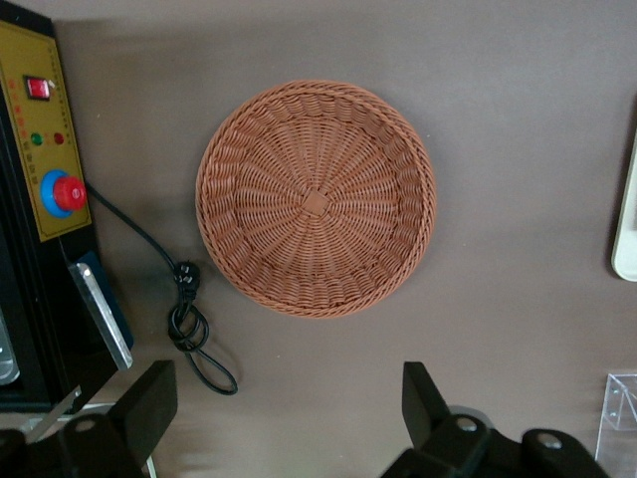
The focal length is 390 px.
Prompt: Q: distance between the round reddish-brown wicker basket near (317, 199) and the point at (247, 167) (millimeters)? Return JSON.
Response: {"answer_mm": 99}

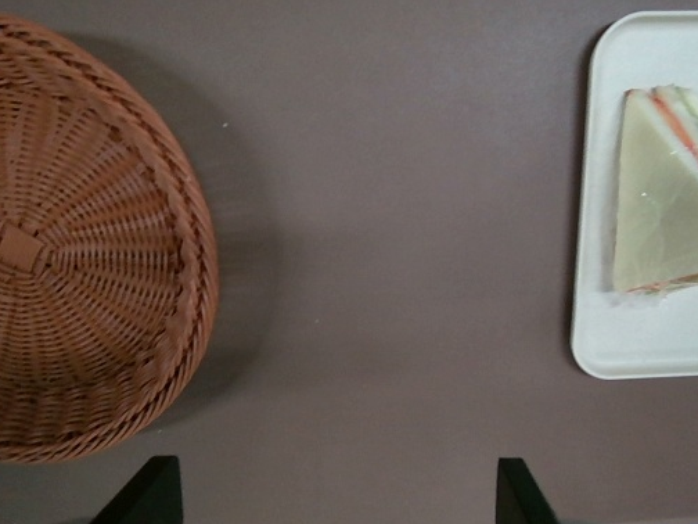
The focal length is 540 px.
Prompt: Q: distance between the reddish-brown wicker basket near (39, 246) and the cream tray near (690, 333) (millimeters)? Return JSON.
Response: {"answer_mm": 492}

